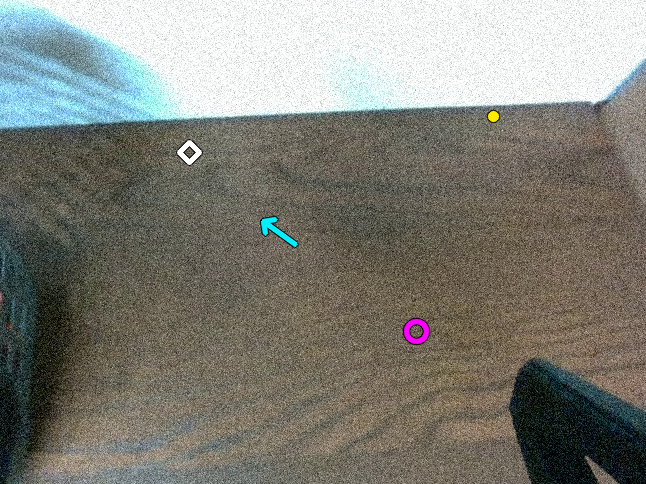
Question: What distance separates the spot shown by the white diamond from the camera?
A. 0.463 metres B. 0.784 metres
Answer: A

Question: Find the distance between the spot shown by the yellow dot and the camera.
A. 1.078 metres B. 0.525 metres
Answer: B

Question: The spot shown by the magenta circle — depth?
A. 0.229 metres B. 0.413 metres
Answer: B

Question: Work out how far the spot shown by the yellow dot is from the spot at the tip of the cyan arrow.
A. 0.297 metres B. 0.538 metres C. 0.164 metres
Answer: A

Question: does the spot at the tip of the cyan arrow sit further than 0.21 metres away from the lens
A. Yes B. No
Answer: A

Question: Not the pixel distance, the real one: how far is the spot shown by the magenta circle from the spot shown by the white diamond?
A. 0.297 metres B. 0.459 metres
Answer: A

